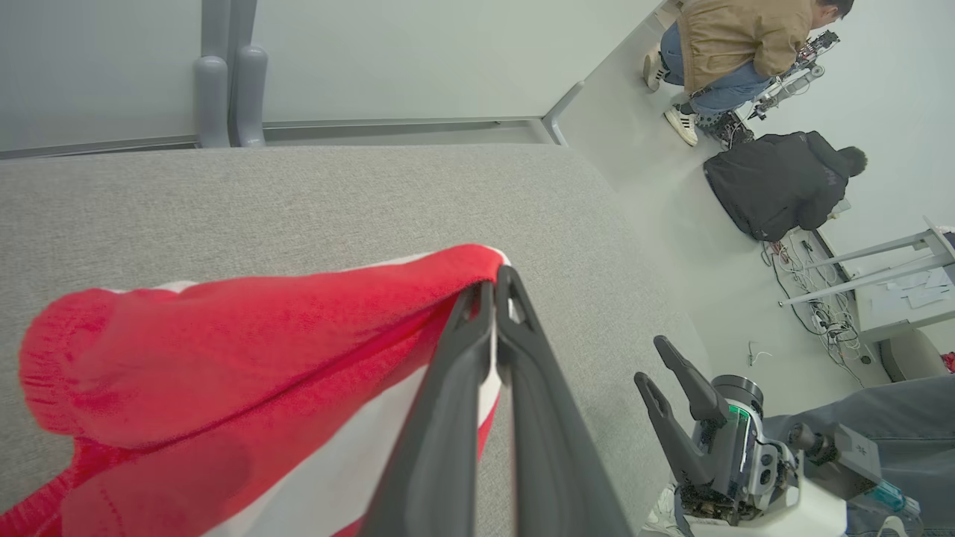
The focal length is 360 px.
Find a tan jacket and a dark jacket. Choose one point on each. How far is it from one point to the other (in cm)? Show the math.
Tan jacket: pixel (737, 32), depth ≈ 148.0 cm
Dark jacket: pixel (777, 177), depth ≈ 160.3 cm
Gap in the image plane ≈ 64.8 cm
Depth gap = 160.3 - 148.0 = 12.3 cm
Distance = √(gap in the image plane² + depth gap²) = √(64.8² + 12.3²) = 66.0 cm
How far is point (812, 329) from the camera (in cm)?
193.4
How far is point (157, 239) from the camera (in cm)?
22.9
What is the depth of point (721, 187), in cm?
181.1
